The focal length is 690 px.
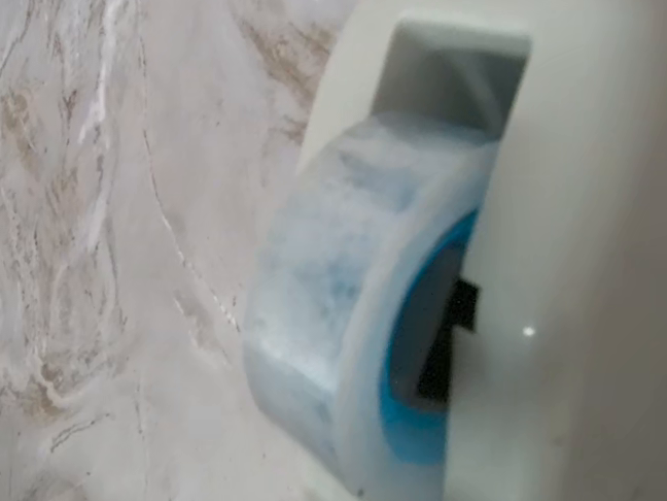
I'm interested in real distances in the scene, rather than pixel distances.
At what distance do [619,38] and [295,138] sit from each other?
0.396ft

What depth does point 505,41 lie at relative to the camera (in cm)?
8.3

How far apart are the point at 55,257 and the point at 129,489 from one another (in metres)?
0.11

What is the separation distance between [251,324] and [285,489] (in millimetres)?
101

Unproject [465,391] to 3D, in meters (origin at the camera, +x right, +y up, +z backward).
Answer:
(0.016, -0.017, -0.088)

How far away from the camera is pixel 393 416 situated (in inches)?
3.40

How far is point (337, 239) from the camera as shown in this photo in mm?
81

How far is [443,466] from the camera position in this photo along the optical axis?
94 millimetres

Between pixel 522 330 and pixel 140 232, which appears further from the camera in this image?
pixel 140 232

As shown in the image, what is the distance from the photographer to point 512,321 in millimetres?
80

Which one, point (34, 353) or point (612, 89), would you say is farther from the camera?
point (34, 353)

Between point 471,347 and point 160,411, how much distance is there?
16.2cm

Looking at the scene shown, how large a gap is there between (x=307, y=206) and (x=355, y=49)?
2.8 centimetres

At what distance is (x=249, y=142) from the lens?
20.2 centimetres

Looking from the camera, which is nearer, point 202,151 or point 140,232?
point 202,151

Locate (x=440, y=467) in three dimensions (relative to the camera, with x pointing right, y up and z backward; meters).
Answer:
(0.014, -0.028, -0.094)

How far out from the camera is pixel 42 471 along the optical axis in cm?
28.6

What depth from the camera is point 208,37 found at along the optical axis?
22.3 centimetres

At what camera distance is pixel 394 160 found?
8.3cm

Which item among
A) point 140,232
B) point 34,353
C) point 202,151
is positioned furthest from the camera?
point 34,353

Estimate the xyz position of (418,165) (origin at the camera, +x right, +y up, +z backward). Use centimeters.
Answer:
(1.0, 0.9, -8.2)

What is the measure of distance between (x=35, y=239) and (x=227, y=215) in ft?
0.50

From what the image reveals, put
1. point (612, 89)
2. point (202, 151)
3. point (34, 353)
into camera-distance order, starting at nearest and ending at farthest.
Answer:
1. point (612, 89)
2. point (202, 151)
3. point (34, 353)
